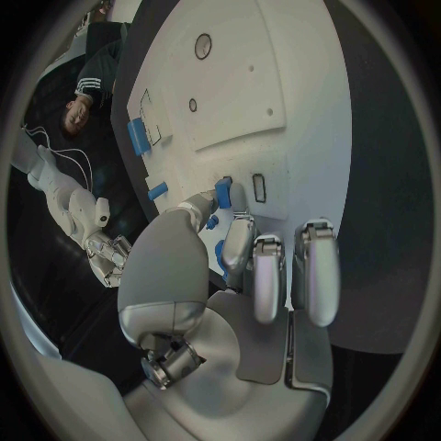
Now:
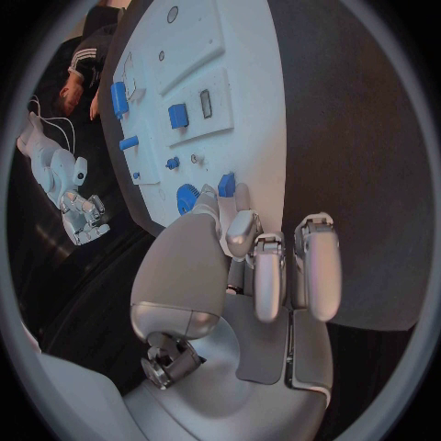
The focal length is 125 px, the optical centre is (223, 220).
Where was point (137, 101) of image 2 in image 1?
[162, 144]
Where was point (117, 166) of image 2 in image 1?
[139, 192]
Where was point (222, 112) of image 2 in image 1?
[279, 203]
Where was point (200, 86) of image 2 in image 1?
[253, 166]
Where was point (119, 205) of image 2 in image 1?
[140, 218]
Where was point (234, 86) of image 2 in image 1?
[294, 176]
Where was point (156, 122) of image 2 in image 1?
[189, 176]
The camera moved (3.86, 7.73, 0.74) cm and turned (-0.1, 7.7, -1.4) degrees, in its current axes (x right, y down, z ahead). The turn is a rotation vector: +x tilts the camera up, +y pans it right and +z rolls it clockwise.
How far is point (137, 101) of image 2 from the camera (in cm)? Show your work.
Match in image 1: (162, 144)
Lens distortion: too large to triangulate
Estimated depth: about 17.2 cm
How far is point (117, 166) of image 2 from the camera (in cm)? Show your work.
Match in image 1: (139, 192)
Lens distortion: too large to triangulate
Estimated depth: about 39.7 cm
